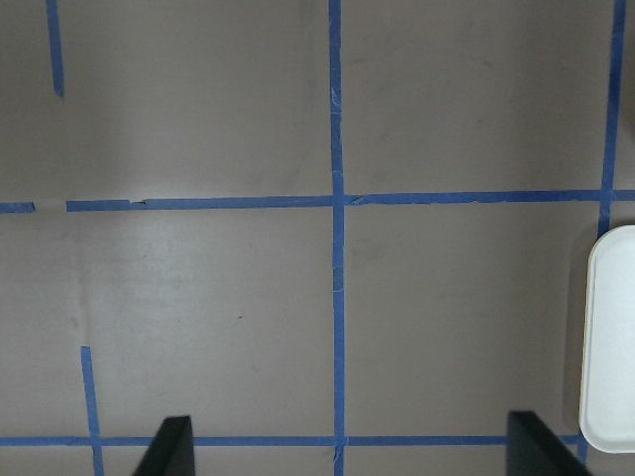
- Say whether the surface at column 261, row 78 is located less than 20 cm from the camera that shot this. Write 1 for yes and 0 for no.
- 0
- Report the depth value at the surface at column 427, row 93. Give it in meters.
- 0.449 m from the camera.
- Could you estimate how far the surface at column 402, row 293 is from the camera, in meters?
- About 0.484 m from the camera.
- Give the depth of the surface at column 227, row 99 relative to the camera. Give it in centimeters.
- Maybe 45.3 cm.
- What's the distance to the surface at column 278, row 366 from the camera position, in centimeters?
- Approximately 50.0 cm.
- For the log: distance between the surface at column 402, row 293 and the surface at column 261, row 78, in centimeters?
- They're about 23.3 cm apart.
